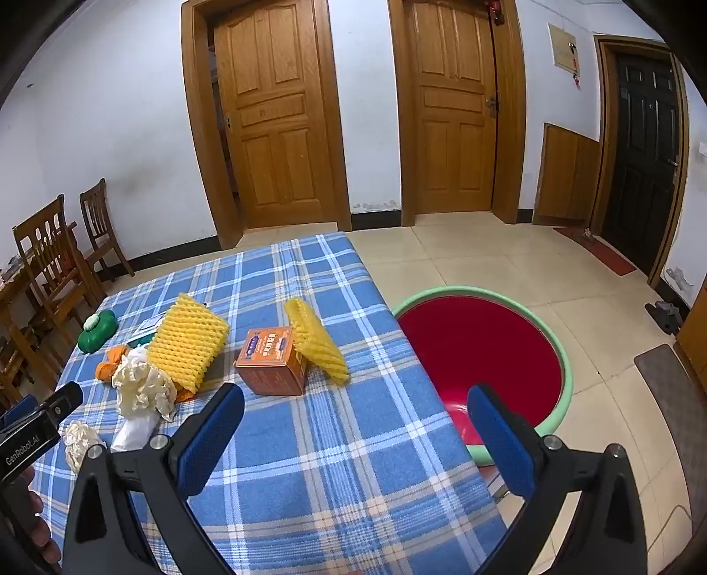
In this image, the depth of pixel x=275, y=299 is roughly 34.6 centimeters.
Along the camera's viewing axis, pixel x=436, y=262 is 144.6 centimeters out.
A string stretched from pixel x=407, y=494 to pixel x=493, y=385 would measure 33.2 centimeters.
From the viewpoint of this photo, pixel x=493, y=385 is 41.3 centimeters away.
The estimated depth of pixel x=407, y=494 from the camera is 15.2 centimeters.
